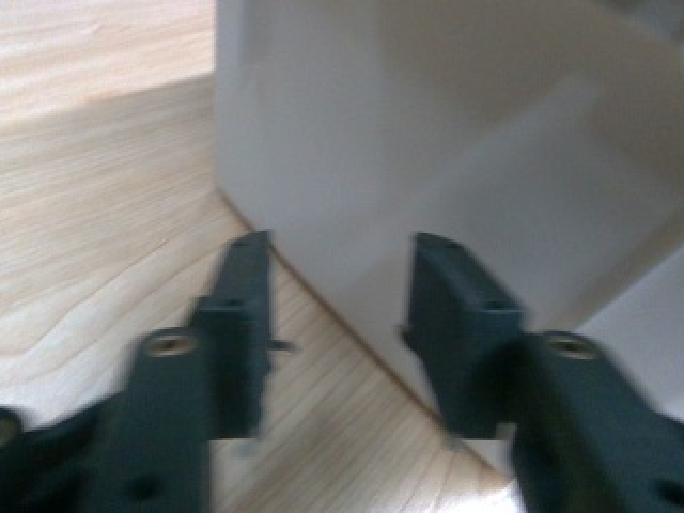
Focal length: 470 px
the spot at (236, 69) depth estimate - 0.14 m
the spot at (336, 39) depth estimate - 0.11 m
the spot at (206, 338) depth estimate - 0.07 m
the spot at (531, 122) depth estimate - 0.08 m
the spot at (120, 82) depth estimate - 0.22 m
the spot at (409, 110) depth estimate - 0.10 m
